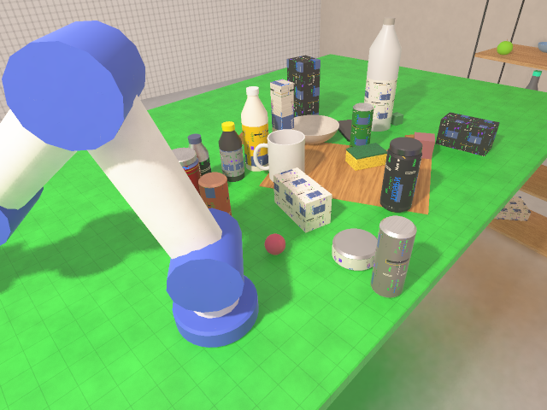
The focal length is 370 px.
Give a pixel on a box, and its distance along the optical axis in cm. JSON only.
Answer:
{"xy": [304, 84], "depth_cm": 109.7}

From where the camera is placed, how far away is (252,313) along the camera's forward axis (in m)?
0.553

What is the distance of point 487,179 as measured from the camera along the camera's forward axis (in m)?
0.887

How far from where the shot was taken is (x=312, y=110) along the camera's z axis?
1160 mm

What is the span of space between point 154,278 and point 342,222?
15.25 inches

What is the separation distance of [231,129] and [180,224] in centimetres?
46.4

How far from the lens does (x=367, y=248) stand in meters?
0.652

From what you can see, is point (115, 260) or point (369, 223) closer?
point (115, 260)

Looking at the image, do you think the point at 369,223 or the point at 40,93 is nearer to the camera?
the point at 40,93

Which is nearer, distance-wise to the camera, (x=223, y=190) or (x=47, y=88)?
(x=47, y=88)

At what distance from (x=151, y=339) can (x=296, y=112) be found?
0.823 meters

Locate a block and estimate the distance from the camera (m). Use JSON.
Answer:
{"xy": [426, 143], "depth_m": 0.960}

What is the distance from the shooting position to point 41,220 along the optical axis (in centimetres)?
82.3

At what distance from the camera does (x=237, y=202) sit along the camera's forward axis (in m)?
0.850

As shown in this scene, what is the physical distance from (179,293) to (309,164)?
589 mm

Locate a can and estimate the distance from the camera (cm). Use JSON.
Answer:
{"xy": [354, 249], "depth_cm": 65.2}

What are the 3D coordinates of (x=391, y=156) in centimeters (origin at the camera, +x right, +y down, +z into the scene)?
(23.3, -9.6, 73.0)

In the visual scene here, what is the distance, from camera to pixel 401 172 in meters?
0.731

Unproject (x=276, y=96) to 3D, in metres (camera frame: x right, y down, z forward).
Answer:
(0.008, -0.272, 0.927)

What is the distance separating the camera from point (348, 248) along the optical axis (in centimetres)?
65.4

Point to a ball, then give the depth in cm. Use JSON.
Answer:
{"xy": [274, 244], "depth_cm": 67.5}
